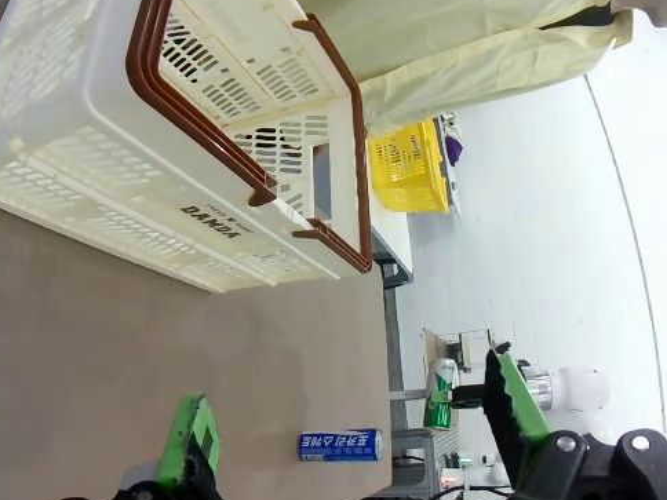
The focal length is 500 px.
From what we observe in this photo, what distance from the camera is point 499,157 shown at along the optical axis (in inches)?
184.54

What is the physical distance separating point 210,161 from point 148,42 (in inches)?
3.43

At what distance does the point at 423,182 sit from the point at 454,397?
0.794 m

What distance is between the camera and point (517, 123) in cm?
468.1

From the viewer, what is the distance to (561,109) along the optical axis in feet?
14.750

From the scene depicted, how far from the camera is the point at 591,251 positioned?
407.9 cm

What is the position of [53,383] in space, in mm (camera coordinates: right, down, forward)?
(-233, 110, 360)

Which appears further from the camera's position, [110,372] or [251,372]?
[251,372]

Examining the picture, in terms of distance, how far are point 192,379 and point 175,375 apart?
1.17 inches

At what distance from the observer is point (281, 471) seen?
0.694 m

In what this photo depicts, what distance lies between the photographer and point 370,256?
547 millimetres

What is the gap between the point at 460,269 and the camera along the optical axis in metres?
4.611

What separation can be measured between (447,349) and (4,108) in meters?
3.015

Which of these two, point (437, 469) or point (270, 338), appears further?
point (437, 469)

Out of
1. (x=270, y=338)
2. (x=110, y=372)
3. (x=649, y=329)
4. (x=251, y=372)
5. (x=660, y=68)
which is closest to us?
(x=110, y=372)

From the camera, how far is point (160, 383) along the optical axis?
49.1cm

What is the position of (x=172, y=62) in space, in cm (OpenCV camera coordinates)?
(-18.8, -22.3, 54.3)

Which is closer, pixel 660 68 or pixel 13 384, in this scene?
pixel 13 384

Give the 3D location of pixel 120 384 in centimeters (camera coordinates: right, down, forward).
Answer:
(-20.3, 12.8, 43.6)

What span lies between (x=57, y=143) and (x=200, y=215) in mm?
136

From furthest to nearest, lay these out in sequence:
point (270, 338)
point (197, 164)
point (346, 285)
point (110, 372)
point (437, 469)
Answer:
point (437, 469)
point (346, 285)
point (270, 338)
point (110, 372)
point (197, 164)

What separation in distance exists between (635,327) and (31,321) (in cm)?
445.6

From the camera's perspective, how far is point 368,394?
112.7 centimetres
